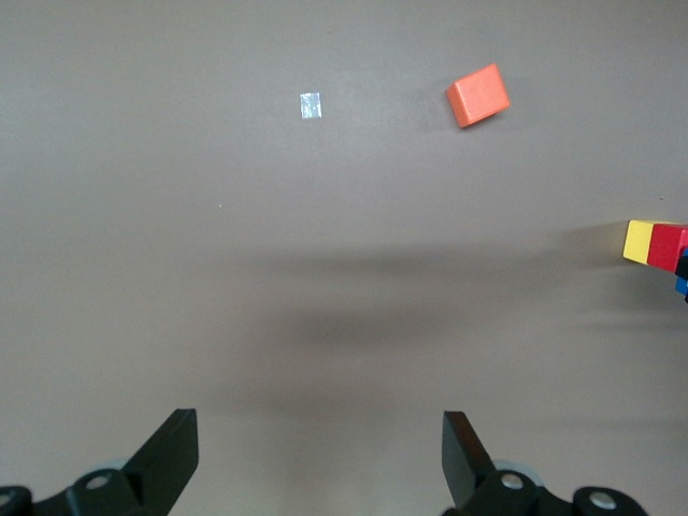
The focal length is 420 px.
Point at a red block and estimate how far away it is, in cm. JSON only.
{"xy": [670, 237], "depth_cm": 45.9}
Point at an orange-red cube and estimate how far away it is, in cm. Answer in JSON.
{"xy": [476, 96], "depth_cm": 45.8}
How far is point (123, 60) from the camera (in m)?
0.515
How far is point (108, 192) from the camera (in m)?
0.552
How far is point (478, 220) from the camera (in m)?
0.539
